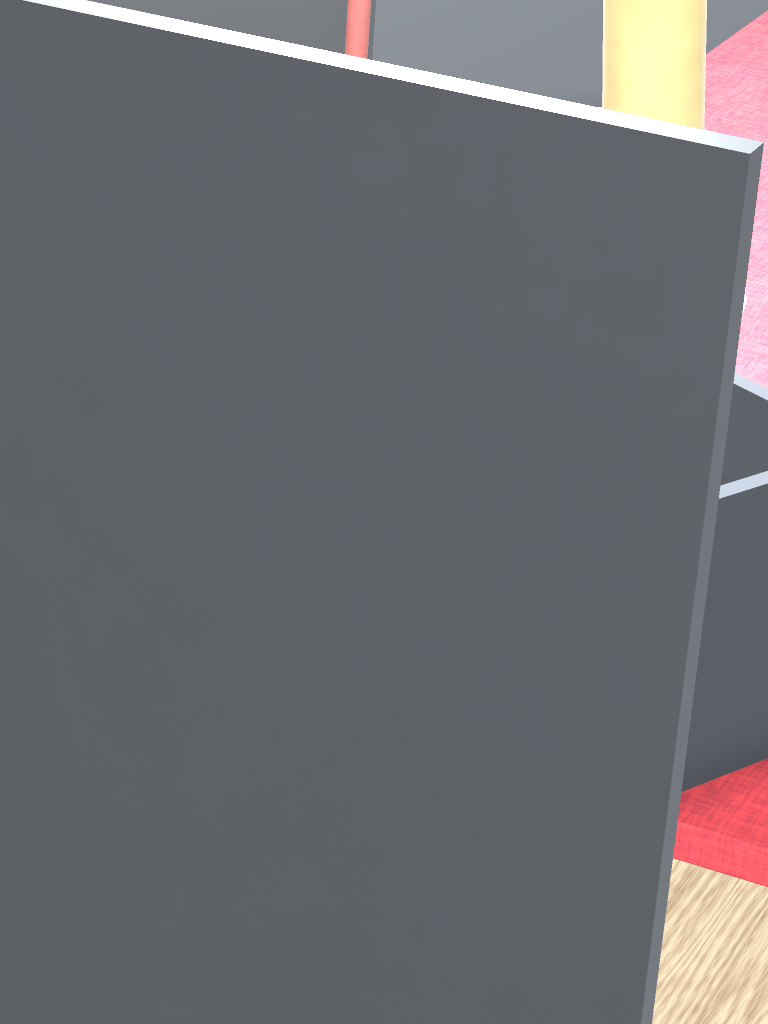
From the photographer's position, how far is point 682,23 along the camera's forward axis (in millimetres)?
2391

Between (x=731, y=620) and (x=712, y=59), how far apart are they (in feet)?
5.468

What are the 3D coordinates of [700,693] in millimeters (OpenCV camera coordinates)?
(210, 121, 1994)

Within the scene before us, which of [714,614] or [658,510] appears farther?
[714,614]

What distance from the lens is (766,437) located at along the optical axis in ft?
6.841

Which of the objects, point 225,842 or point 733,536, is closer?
point 225,842

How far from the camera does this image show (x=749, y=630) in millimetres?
2002

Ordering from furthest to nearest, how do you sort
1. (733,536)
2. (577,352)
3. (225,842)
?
1. (733,536)
2. (225,842)
3. (577,352)

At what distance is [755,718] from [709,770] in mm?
49

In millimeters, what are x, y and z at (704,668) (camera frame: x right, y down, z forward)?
(212, 104, 1987)

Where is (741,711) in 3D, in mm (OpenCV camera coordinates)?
(242, 135, 2031)

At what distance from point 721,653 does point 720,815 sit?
0.357 ft

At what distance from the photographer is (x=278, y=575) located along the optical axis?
1.594 meters

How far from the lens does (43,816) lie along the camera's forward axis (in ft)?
5.682

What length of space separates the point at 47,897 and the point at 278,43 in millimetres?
548

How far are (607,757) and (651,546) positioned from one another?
12.5 cm

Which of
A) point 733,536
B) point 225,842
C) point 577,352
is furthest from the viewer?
point 733,536

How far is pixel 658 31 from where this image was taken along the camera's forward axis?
2.389m

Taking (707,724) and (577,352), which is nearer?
(577,352)

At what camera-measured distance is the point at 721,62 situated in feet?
11.555

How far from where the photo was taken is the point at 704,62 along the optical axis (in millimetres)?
2428

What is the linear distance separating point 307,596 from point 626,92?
937 millimetres

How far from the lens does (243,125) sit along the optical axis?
59.04 inches
